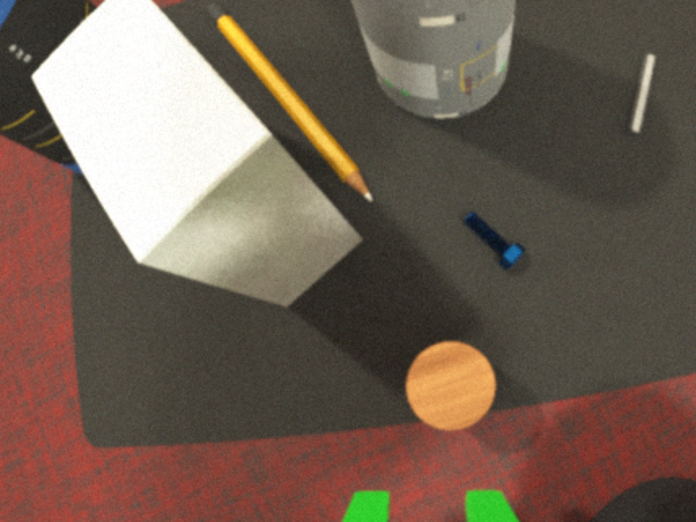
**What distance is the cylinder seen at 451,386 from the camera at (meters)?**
0.140 m, roughly.

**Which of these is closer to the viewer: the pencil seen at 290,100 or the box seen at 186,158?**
Closer: the box

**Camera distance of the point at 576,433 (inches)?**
6.7 in.

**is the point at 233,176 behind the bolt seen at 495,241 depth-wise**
No.

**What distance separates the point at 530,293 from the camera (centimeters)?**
Somewhere near 18.2 cm.

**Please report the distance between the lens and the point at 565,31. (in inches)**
It's roughly 7.7 in from the lens.

